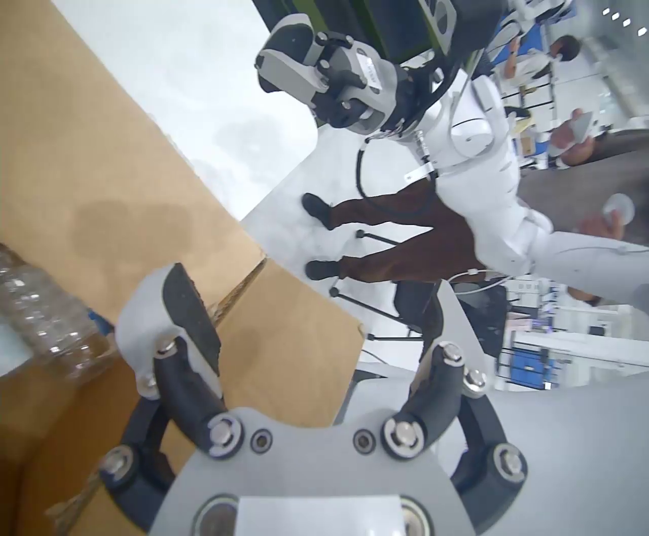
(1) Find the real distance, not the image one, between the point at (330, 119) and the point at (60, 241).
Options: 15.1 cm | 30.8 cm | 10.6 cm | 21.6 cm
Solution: 21.6 cm
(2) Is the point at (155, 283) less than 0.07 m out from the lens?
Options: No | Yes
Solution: No
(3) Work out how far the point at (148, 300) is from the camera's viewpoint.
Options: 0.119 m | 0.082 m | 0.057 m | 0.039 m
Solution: 0.082 m
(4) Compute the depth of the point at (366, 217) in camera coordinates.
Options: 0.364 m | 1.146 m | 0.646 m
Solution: 1.146 m
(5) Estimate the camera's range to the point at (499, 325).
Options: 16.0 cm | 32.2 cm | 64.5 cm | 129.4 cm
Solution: 129.4 cm
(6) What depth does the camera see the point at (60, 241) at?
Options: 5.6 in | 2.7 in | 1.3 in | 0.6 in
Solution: 5.6 in
